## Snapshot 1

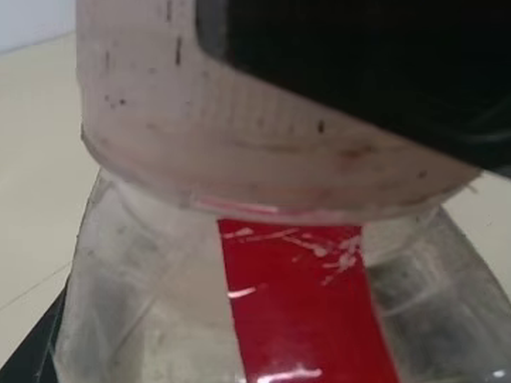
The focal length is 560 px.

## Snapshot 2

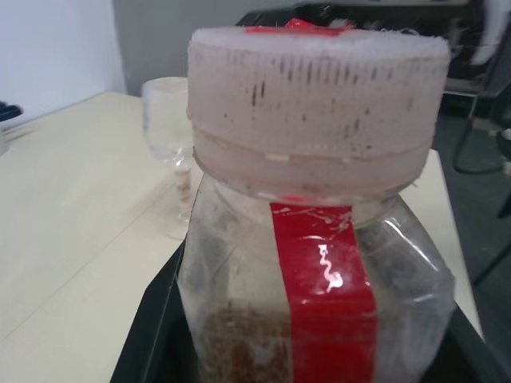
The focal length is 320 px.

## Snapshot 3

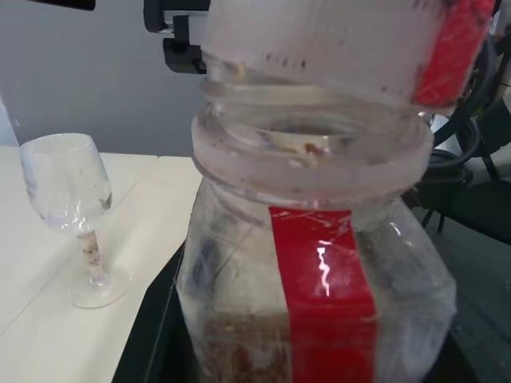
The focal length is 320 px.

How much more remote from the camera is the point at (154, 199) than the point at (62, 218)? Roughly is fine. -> around 25 centimeters
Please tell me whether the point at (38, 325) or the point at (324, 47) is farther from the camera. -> the point at (38, 325)
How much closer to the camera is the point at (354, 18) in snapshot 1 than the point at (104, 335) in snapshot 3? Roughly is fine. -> 25 centimeters
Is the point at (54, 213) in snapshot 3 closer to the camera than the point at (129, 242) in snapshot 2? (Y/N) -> Y
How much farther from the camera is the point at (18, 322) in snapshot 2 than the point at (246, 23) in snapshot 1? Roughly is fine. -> 19 centimeters
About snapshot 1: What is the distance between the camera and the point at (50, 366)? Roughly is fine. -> around 6 centimeters
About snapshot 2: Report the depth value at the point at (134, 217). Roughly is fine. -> around 40 centimeters
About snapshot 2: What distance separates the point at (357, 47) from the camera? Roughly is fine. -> around 6 centimeters
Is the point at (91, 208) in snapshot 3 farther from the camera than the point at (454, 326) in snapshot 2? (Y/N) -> Y
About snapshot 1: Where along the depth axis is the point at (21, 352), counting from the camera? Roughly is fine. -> around 9 centimeters
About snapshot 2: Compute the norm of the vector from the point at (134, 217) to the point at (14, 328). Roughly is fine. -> around 16 centimeters
